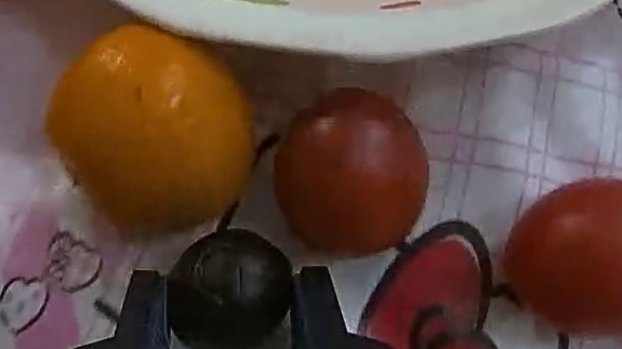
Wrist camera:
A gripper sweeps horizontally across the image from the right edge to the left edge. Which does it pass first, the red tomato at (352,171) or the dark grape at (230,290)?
the red tomato
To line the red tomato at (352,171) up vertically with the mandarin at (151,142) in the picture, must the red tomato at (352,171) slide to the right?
no
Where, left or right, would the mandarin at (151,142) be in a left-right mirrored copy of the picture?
right
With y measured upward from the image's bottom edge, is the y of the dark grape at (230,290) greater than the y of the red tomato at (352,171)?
no
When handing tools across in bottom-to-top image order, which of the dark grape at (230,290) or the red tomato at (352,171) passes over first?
the dark grape
